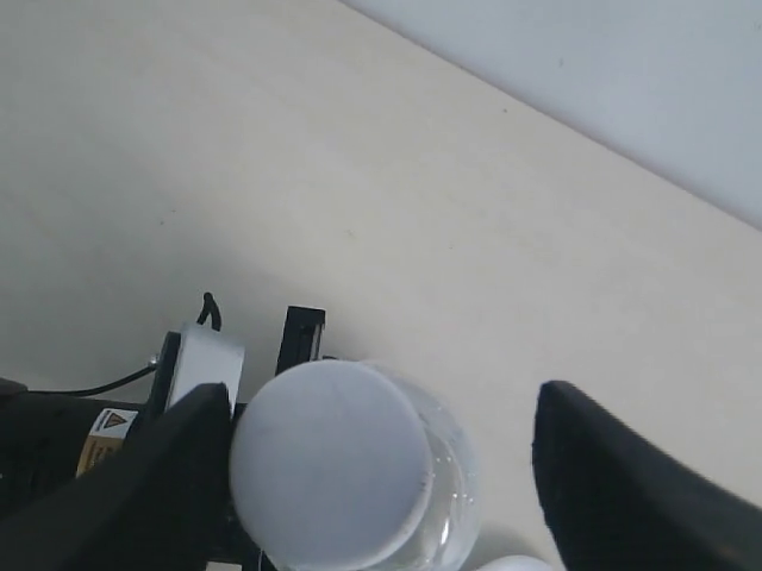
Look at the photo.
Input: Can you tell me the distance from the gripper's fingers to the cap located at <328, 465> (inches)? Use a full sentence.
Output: The distance from the fingertips to the cap located at <328, 465> is 0.7 in.
